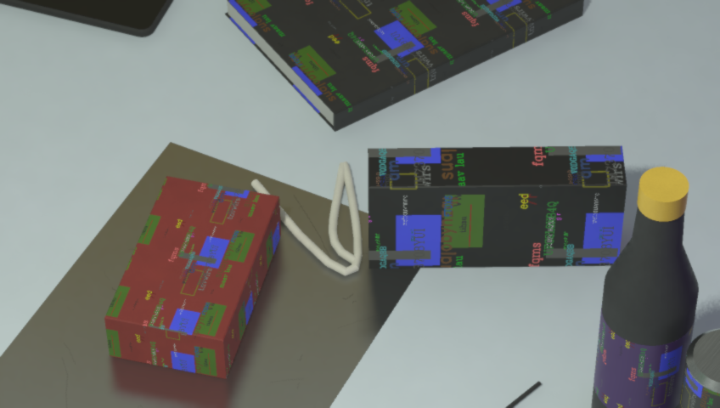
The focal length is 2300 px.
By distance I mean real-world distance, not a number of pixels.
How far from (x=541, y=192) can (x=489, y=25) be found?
248 mm

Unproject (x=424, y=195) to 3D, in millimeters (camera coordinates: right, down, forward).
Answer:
(45, -6, 1606)

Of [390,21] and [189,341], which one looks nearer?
[189,341]

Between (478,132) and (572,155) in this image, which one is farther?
(478,132)

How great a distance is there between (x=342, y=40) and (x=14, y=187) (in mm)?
282

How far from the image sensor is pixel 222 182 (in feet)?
5.651

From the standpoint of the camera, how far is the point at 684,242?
1.677 meters

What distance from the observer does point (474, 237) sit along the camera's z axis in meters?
1.638

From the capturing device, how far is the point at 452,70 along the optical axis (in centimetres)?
179.6

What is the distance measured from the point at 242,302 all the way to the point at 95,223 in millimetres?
159

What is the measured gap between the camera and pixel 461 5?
1.829 m

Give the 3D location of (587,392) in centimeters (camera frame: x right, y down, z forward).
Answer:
(15.6, 12.9, 158.2)

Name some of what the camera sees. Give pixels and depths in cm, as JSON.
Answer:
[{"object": "bottle", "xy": [648, 303], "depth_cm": 143.8}]

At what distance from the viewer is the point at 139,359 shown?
1.600 meters

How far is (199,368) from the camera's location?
1590mm

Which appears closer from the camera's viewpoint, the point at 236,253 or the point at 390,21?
the point at 236,253

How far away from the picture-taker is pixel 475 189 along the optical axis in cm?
160.2

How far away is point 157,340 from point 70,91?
0.293m
